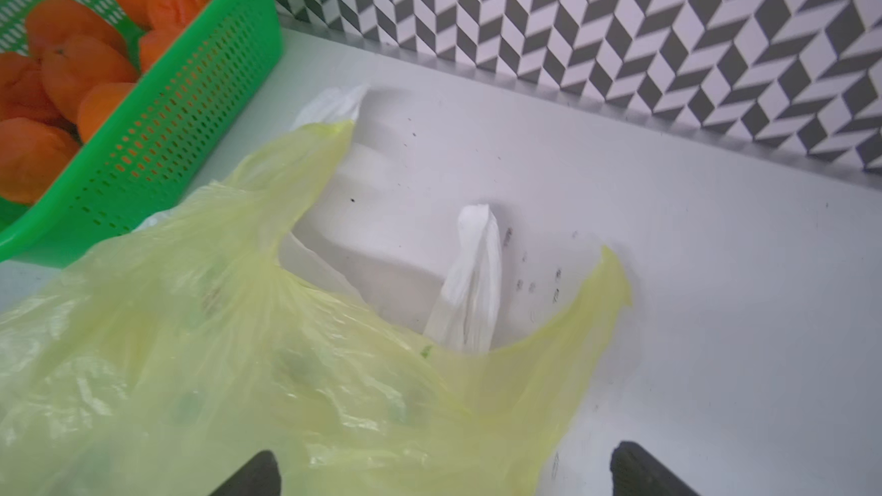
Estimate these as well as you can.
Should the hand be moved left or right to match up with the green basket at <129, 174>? Left
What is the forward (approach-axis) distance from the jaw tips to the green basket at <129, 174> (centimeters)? 20.9 centimeters
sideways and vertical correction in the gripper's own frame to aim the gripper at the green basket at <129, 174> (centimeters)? 23.8 centimeters left, 3.4 centimeters up
